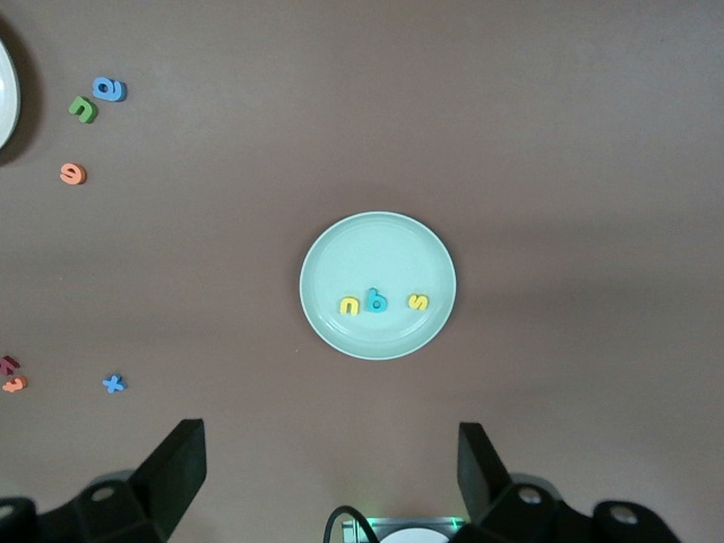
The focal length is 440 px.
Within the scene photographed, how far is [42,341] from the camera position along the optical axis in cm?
61.5

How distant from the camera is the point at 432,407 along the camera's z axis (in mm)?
637

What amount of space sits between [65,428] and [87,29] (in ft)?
1.82

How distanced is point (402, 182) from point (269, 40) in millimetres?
224

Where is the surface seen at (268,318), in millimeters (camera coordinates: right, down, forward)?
(-132, 62, 600)

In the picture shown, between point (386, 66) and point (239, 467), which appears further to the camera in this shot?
point (239, 467)

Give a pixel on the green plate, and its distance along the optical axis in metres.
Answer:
(373,242), 0.561 metres

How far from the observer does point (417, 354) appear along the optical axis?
0.61 meters

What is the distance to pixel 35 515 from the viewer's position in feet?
0.36

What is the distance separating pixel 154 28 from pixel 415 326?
47.8 centimetres

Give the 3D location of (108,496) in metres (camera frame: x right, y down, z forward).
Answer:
(-0.062, 0.054, 0.104)

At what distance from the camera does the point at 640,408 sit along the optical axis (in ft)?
2.07

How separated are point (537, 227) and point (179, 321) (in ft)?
1.63

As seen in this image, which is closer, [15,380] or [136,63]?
[136,63]

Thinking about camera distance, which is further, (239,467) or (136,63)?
(239,467)

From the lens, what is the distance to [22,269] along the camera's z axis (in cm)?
58.4

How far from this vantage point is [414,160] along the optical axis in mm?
535

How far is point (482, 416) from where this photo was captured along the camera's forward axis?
0.64 m
